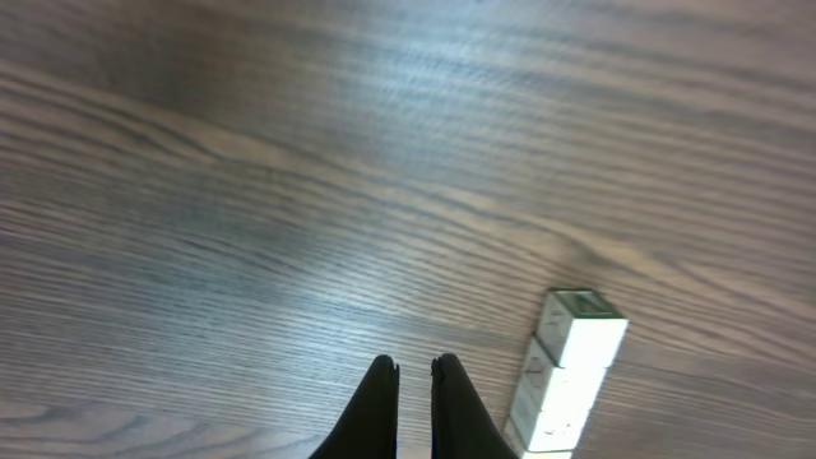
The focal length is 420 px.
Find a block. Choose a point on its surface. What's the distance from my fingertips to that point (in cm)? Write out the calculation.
Where the fingertips would meet: at (405, 377), depth ≈ 9.5 cm
Block: at (582, 324), depth ≈ 20.4 cm
Forward = object depth - fingertip depth = 20.4 - 9.5 = 10.9 cm
Right of the fingertips ≈ 8.6 cm
Down from the fingertips ≈ 1.3 cm
Straight-line distance = sqrt(forward^2 + right^2 + down^2) = sqrt(10.9^2 + 8.6^2 + 1.3^2) = 13.9 cm
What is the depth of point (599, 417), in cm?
27.9
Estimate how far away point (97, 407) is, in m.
0.209
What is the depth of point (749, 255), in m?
0.245
